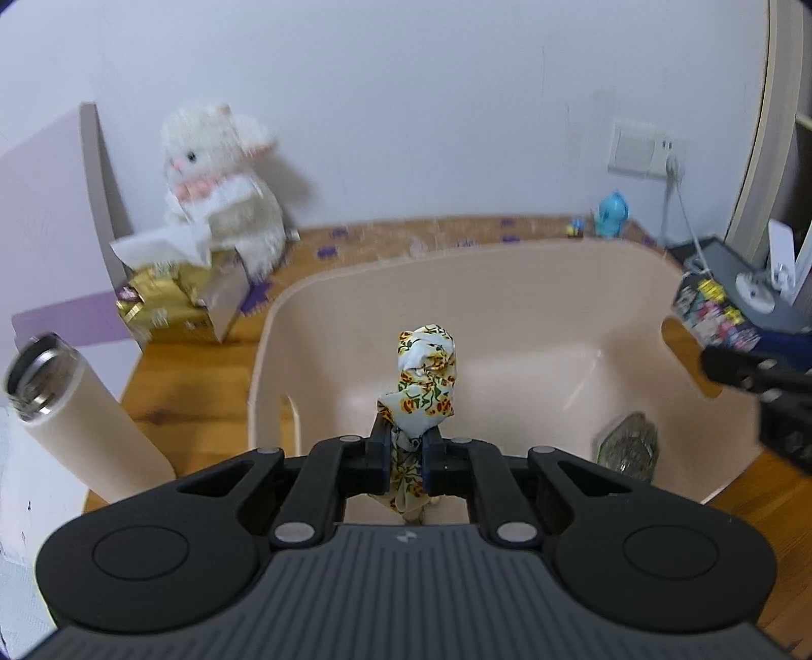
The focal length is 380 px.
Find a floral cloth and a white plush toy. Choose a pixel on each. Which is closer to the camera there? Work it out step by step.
Floral cloth: pixel (418, 406), depth ≈ 13.3 cm
White plush toy: pixel (209, 145), depth ≈ 34.3 cm
Comparison: 13.3 < 34.3
Closer: floral cloth
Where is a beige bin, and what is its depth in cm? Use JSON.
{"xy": [553, 326], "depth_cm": 30.9}
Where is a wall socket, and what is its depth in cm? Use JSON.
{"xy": [641, 147], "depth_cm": 48.1}
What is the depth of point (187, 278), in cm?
34.2
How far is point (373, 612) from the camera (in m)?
0.042
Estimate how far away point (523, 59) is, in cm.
39.5
